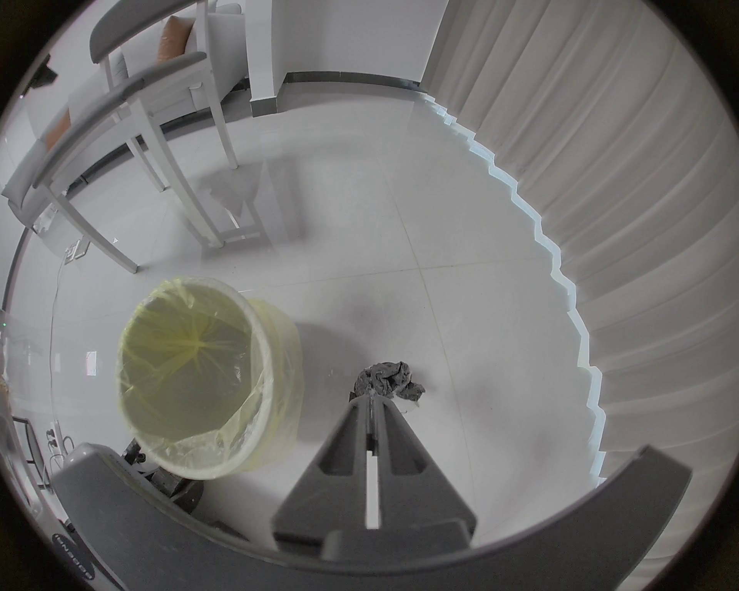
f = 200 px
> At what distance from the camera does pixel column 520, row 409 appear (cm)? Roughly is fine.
About 43 centimeters
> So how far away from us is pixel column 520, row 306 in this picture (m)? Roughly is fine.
About 0.55 meters
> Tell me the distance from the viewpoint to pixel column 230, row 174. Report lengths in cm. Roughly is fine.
About 57 centimeters
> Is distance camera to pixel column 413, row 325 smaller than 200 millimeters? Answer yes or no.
No
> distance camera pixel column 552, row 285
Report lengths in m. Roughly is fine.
About 0.63 meters
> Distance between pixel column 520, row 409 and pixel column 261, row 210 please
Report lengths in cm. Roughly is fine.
About 95 centimeters
